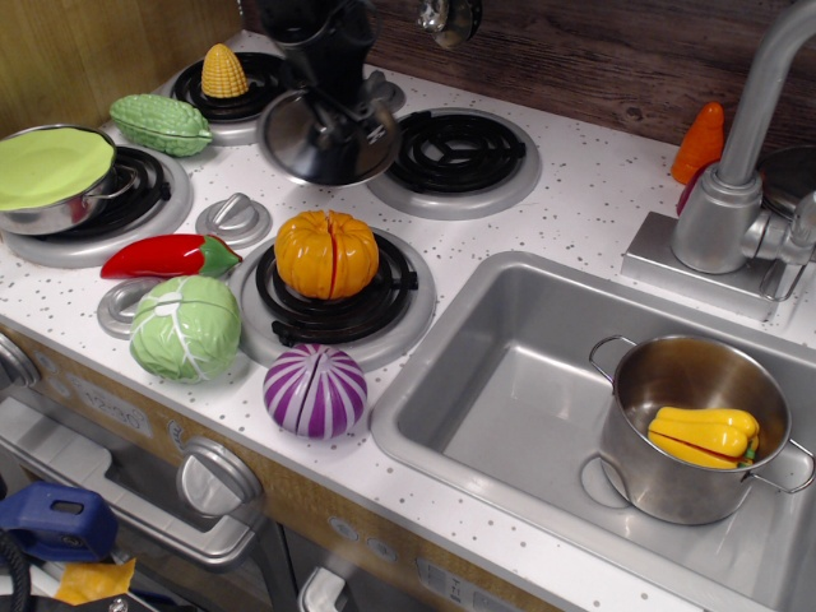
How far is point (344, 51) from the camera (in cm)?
45.8
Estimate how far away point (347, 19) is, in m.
0.438
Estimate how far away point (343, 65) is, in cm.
46.5
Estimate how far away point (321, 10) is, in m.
0.424
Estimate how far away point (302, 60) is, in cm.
44.4
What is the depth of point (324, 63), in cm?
45.3
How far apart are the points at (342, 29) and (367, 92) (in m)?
0.038
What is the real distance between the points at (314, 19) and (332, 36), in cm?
2.4
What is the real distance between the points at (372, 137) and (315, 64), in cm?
5.6
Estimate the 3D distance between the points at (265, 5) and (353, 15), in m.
0.055
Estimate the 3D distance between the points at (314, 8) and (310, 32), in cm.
1.3
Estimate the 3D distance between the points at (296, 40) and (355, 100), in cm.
5.2
